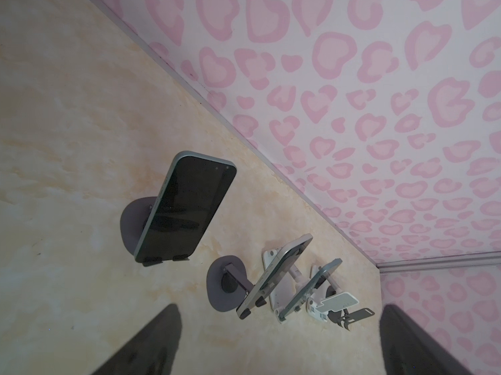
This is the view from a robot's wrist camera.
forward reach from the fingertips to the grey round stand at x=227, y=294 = 8in
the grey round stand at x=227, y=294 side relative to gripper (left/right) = left
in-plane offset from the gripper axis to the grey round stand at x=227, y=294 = left: 4in, down: 9in
